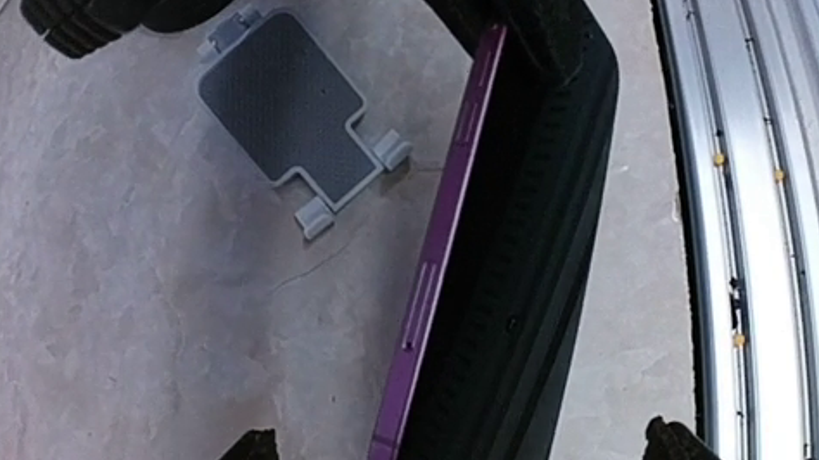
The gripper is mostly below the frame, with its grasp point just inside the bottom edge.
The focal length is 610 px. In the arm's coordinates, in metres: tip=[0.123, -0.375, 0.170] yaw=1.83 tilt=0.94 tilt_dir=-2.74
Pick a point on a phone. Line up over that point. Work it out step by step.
Phone: pixel (472, 402)
Going straight down, the gripper lands at: (494, 455)
Error right in the picture ≈ -0.003 m
Error up in the picture ≈ 0.012 m
Picture right, in the arm's axes = (cos(yaw), sin(yaw)) = (cos(1.83), sin(1.83)) = (-0.256, 0.967)
Picture up, in the arm's axes = (-sin(yaw), cos(yaw)) = (-0.967, -0.256)
Move = error right * picture right + error up * picture up = -0.003 * (-0.256, 0.967) + 0.012 * (-0.967, -0.256) = (-0.011, -0.006) m
Target = tip + move = (0.123, -0.375) + (-0.011, -0.006) = (0.112, -0.381) m
Length of the move = sqrt((-0.011)^2 + (-0.006)^2) = 0.013 m
Lined up before moving (within 0.02 m)? 0.013 < 0.02, so yes
